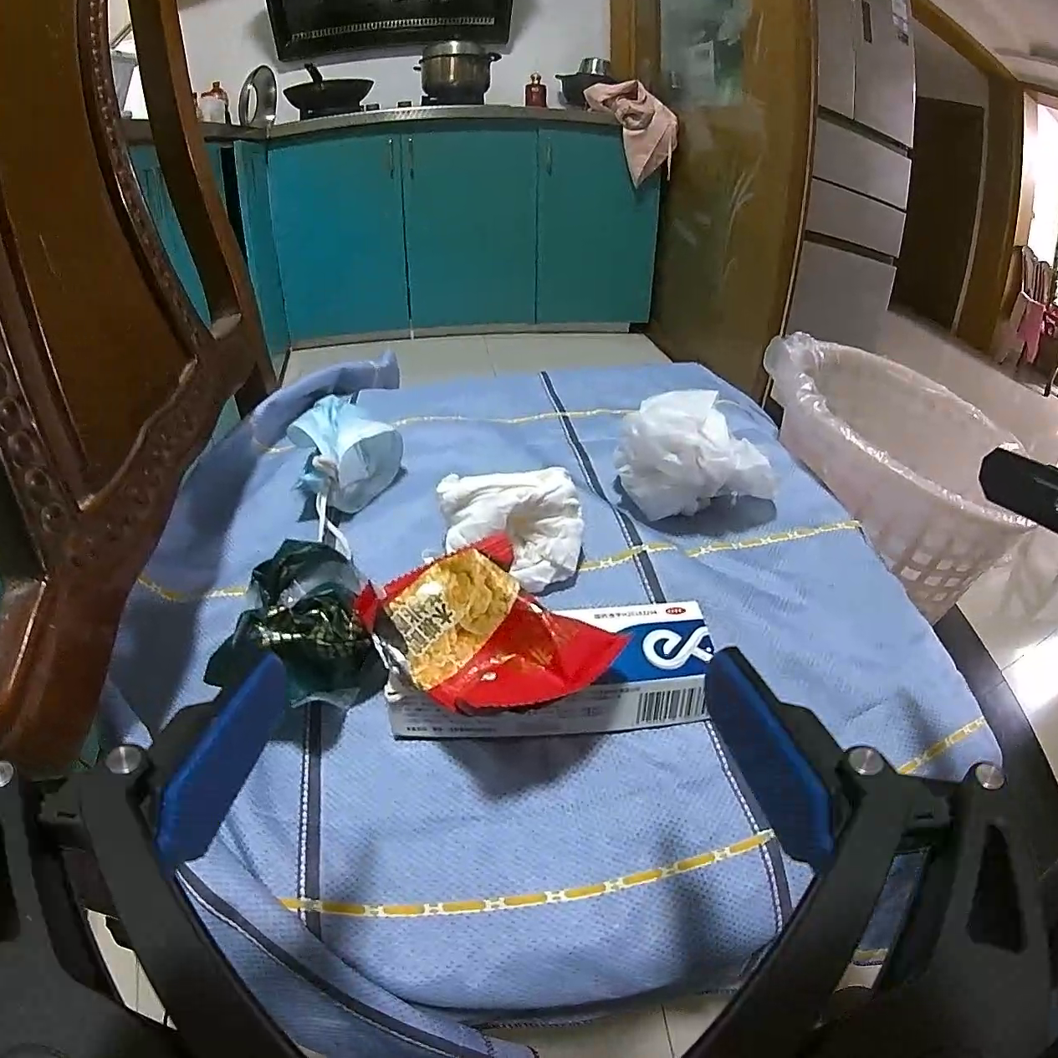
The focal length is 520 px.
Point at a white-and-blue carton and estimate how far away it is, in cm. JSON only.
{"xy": [623, 691], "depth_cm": 18.6}
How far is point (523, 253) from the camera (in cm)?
153.7
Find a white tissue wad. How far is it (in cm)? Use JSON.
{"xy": [514, 515], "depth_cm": 24.4}
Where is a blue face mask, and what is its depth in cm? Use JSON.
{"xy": [351, 457], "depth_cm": 28.5}
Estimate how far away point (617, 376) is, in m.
0.441
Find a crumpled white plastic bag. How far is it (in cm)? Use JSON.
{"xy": [690, 457], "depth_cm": 25.3}
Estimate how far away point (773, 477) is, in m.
0.267
